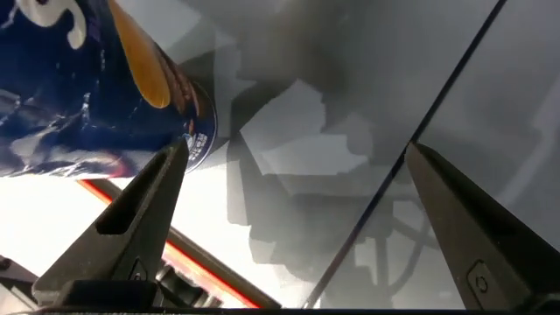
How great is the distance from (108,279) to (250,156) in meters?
0.12

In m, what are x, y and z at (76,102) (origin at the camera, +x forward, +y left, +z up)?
(0.068, 0.050, 0.014)

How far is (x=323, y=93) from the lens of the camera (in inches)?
7.17

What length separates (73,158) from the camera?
0.271 feet

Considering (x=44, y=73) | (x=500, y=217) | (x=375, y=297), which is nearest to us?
(x=44, y=73)

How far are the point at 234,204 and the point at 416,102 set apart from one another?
13.1cm

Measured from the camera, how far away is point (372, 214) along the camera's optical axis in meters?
0.17

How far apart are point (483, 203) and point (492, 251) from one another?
0.057 feet

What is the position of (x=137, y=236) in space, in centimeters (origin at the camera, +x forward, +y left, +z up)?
(7.9, 4.0, -2.2)

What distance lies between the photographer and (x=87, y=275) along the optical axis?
0.07m

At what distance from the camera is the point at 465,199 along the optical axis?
90 mm

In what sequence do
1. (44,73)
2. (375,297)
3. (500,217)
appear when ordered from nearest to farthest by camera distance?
(44,73) → (500,217) → (375,297)

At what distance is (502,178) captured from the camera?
0.17 m

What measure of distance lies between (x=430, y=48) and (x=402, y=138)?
0.06 metres

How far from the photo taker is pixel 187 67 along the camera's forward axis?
0.607 ft

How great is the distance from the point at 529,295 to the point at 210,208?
0.483ft

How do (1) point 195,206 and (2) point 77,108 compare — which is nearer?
(2) point 77,108

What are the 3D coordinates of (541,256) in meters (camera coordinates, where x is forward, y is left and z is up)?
(0.071, -0.064, -0.024)

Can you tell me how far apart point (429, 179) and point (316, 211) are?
7.8 centimetres

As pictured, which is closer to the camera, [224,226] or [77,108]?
[77,108]

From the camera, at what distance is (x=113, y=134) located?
0.09m

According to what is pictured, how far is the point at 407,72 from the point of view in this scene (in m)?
0.18

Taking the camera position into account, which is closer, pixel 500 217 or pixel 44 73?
pixel 44 73
